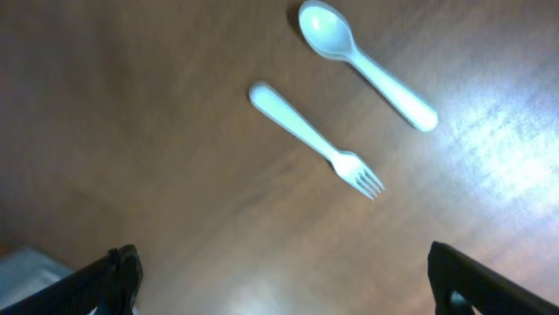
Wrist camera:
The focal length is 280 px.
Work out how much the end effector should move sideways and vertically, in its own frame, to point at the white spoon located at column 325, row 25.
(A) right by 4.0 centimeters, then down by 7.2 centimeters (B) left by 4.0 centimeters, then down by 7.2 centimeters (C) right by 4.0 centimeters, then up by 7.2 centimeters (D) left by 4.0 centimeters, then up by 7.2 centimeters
(C)
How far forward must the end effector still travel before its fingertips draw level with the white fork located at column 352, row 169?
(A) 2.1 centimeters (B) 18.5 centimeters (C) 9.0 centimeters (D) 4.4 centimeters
(B)
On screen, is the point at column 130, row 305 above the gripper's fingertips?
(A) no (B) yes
(A)
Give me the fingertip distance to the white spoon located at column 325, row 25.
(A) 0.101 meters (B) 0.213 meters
(B)
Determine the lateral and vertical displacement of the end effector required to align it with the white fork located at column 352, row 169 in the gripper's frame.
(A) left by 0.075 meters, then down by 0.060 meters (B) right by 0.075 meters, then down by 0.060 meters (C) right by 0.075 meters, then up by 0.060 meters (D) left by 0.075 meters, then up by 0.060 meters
(B)
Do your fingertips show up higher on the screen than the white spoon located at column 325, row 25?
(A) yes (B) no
(B)
